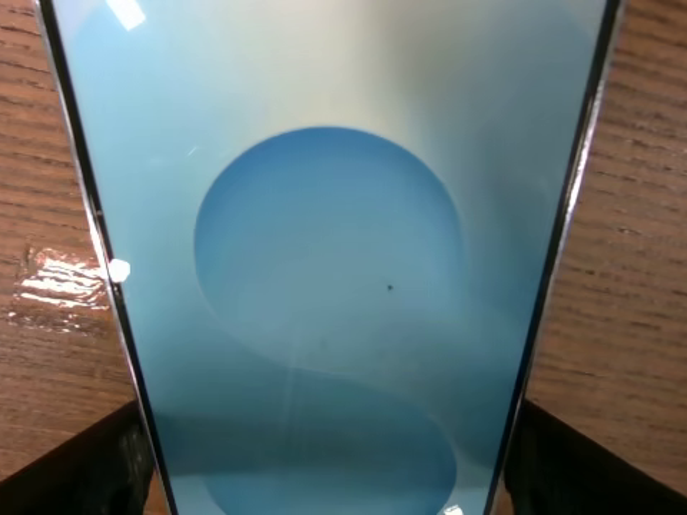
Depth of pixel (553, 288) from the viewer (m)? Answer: Around 0.085 m.
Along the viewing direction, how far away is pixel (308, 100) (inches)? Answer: 2.5 in or so.
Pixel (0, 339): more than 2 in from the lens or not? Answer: yes
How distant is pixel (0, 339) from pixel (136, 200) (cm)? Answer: Around 4.7 cm, point to point.
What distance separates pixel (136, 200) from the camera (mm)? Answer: Depth: 69 mm.
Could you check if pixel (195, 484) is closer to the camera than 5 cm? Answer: no
